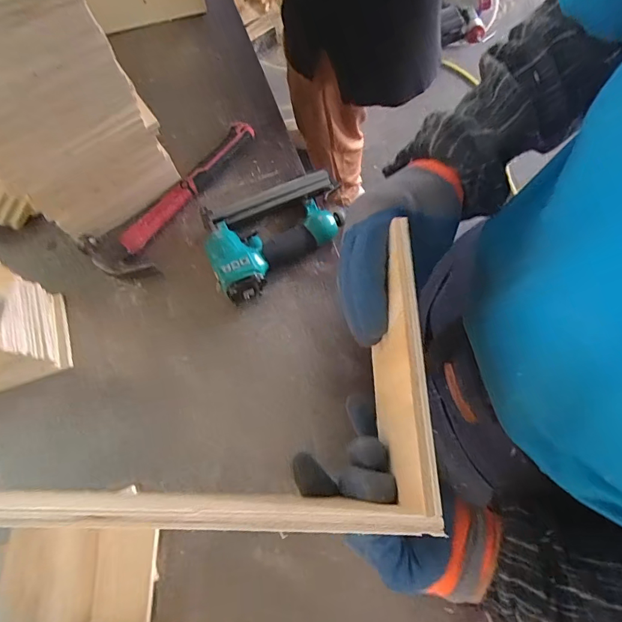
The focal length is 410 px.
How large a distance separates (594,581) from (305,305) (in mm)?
432

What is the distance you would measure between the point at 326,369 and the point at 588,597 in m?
0.362

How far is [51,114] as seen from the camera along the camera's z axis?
0.462m

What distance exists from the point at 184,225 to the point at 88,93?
22.3 cm

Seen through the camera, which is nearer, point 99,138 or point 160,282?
point 99,138

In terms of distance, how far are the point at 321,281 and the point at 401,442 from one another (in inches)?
15.16

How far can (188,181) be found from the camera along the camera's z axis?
65.7 centimetres

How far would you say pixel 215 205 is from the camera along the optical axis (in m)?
0.661

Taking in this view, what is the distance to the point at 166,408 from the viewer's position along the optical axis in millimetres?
567

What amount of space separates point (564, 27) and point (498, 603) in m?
0.447

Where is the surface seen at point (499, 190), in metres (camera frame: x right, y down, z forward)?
(0.154, -0.099, 0.337)

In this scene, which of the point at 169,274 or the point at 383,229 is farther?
the point at 169,274

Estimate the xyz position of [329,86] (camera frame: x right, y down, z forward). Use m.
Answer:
(0.039, -0.472, 0.868)

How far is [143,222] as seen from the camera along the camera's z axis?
2.069 ft

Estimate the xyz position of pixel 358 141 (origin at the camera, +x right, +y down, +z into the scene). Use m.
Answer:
(0.129, -0.458, 1.113)

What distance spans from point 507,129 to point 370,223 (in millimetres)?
134

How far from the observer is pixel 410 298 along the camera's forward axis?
0.870 ft

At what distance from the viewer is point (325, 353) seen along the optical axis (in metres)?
0.594

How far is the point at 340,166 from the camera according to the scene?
1.155 meters

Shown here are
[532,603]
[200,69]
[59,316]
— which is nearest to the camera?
[532,603]

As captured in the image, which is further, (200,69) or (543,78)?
(200,69)

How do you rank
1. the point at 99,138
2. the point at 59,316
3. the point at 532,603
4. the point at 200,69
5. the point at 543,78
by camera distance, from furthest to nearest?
the point at 200,69 → the point at 59,316 → the point at 99,138 → the point at 543,78 → the point at 532,603

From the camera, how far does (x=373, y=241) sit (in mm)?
296
